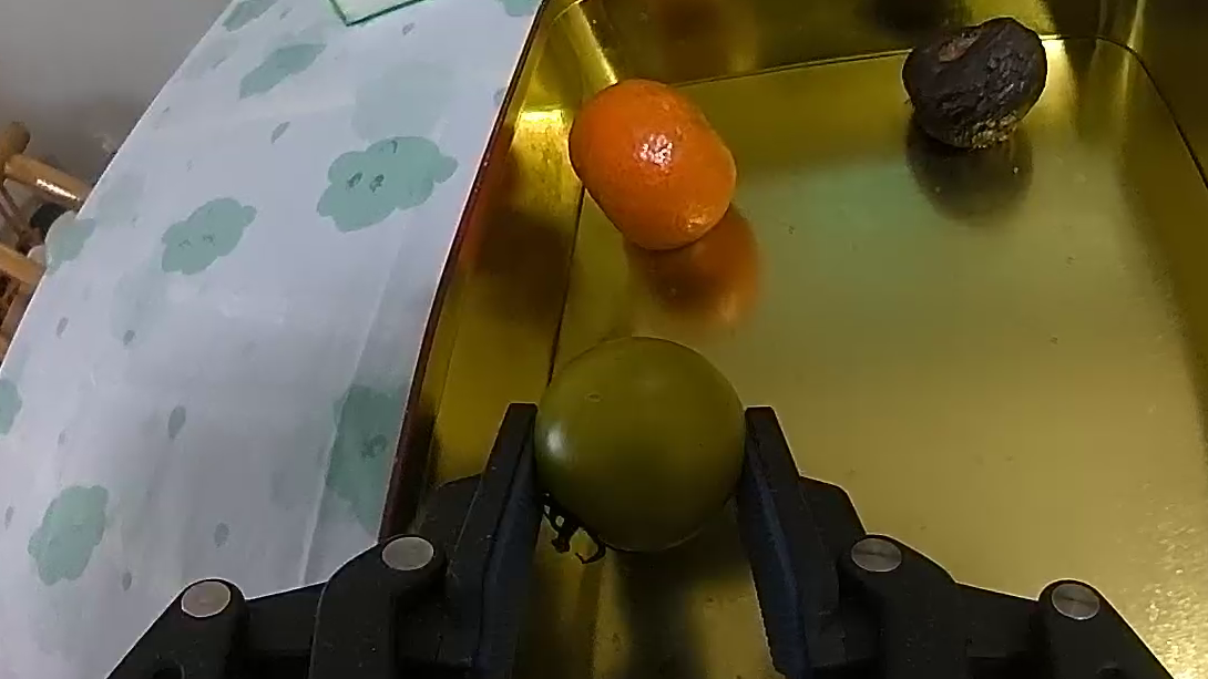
Prompt: which direction in depth does the yellow-green fruit at pixel [641, 424] travel to get to the dark wrinkled fruit at pixel [973, 84]: farther from the camera or closer to it?
Response: Farther

Prompt: I'm curious, is the yellow-green fruit at pixel [641, 424] narrower than 2 cm? (yes/no)
Response: No

Prompt: To get to the yellow-green fruit at pixel [641, 424] in this view, which way must the dark wrinkled fruit at pixel [973, 84] slide, left or right?
Response: Left

Prompt: For moving the dark wrinkled fruit at pixel [973, 84] to the yellow-green fruit at pixel [641, 424], state the direction in the image: up or down.
Response: Down

